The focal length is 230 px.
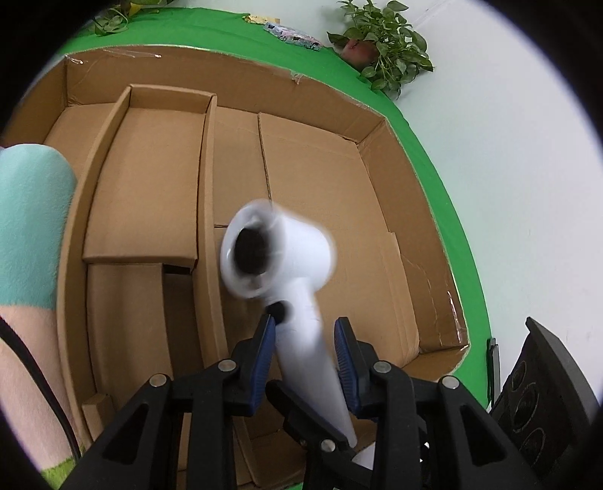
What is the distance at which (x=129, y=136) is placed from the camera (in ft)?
0.355

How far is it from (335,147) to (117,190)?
274 mm

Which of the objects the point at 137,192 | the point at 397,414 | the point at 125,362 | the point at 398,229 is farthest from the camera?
the point at 398,229

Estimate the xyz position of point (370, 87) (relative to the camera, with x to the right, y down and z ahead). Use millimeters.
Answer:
(237, -613, 625)

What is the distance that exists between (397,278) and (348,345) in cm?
19.9

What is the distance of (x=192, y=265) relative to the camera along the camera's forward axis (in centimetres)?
12.1

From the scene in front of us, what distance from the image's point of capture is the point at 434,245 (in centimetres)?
24.6

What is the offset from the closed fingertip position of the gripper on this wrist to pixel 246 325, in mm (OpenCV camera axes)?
(-37, 8, 17)

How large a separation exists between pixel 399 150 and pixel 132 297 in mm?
337

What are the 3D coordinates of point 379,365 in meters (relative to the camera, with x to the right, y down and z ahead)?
(0.028, 0.038, 0.075)

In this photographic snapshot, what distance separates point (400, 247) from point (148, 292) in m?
0.279

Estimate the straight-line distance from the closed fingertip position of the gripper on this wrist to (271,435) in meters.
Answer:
0.094

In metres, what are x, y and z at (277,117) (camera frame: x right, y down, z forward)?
(-0.033, -0.183, 0.255)

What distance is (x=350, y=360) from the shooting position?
0.270ft

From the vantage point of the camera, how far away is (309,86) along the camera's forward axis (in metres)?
0.224

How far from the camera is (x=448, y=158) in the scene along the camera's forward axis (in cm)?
58.3

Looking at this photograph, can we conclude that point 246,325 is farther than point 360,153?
No

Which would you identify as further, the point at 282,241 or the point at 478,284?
the point at 478,284

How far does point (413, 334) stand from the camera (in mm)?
249

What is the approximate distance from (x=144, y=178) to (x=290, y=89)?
8.23 inches

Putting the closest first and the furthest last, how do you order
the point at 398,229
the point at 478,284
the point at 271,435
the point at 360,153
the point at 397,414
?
the point at 397,414, the point at 271,435, the point at 398,229, the point at 360,153, the point at 478,284

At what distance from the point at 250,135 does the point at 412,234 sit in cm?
22.7

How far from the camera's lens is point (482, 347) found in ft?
1.329

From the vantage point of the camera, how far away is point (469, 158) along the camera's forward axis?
52.0cm

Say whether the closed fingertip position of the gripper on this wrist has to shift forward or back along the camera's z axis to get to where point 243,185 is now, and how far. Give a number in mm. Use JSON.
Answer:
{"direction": "forward", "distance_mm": 68}

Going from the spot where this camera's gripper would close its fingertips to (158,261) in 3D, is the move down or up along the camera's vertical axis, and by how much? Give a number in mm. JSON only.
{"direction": "up", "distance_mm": 35}
